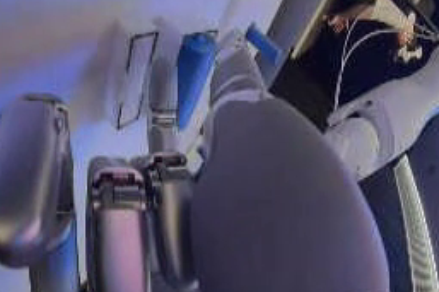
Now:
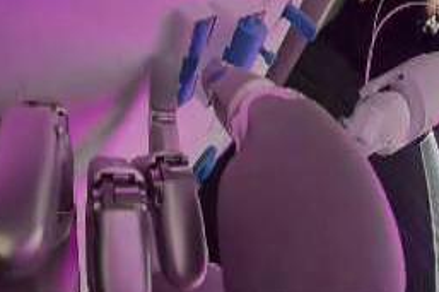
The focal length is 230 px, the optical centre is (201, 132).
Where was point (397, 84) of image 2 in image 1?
[366, 110]
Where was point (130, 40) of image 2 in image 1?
[62, 53]
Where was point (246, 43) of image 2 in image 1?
[194, 62]
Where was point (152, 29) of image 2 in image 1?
[88, 44]
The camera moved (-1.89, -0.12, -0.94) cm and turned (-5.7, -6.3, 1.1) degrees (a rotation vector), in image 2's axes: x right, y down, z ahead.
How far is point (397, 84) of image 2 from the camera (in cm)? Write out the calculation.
In image 1: (366, 110)
Lens distortion: too large to triangulate
Estimated depth ≈ 32.7 cm
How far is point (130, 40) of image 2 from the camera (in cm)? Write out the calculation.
In image 1: (62, 53)
Lens distortion: too large to triangulate
Estimated depth ≈ 10.0 cm
